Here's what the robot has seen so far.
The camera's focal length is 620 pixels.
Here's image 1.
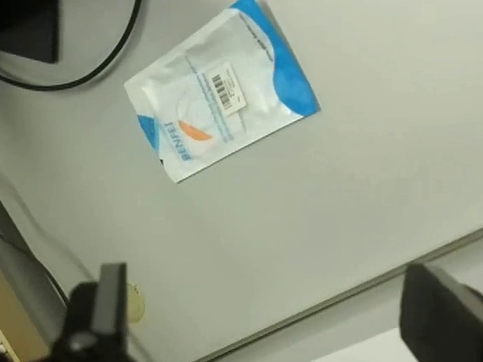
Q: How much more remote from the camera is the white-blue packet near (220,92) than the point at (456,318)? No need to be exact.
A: 55 centimeters
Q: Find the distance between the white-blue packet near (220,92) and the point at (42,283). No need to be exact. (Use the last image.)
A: 42 centimeters
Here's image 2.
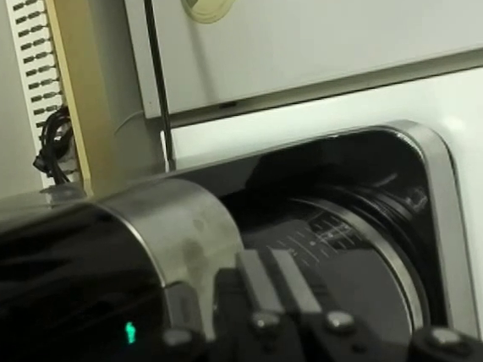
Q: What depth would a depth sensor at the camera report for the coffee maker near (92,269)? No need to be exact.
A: 17 centimeters
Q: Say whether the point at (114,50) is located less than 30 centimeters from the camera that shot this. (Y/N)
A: N
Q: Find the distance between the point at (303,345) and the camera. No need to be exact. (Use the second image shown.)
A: 13 centimeters
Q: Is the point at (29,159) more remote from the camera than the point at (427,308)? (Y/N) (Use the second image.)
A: Y
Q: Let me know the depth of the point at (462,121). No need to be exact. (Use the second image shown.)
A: 40 centimeters
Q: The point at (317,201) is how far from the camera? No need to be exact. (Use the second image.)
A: 38 centimeters
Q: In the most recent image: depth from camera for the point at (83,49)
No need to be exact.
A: 62 centimeters
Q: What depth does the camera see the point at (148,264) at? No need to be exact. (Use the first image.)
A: 80 centimeters
